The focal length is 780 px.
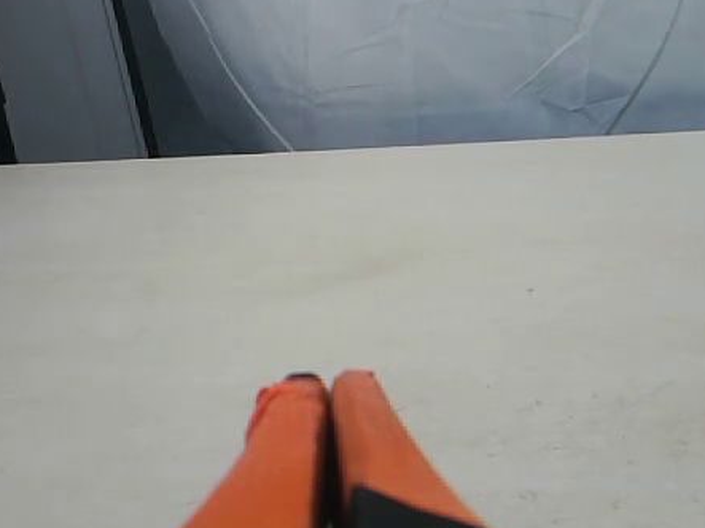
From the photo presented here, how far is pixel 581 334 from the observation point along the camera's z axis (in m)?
0.47

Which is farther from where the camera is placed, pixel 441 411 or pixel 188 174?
pixel 188 174

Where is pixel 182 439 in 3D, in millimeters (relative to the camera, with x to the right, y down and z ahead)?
(-88, 91, 408)

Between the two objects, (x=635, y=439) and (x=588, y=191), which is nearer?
(x=635, y=439)

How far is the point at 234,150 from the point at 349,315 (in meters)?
0.42

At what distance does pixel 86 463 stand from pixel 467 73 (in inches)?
21.08

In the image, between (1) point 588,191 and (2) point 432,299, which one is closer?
(2) point 432,299

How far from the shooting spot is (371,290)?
1.709 ft

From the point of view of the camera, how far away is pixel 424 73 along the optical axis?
0.78 metres

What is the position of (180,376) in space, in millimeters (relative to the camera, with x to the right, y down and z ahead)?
(-99, 65, 452)

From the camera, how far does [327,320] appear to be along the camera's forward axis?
1.615ft

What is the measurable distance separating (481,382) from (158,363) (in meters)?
0.19

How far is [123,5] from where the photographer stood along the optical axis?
0.81 metres

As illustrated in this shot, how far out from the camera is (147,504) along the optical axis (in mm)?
373

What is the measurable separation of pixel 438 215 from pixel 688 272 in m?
0.18

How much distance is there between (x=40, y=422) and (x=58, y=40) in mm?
703

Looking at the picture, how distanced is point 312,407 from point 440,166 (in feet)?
1.94

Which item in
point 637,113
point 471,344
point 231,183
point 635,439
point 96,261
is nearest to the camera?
point 635,439

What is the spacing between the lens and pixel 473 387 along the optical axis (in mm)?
431

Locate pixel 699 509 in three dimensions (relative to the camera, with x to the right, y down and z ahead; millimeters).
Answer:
(152, 107, 360)

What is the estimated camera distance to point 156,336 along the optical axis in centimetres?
48.7

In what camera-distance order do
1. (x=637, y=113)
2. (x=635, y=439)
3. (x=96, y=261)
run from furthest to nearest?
(x=637, y=113) > (x=96, y=261) > (x=635, y=439)

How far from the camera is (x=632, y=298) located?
1.630 ft
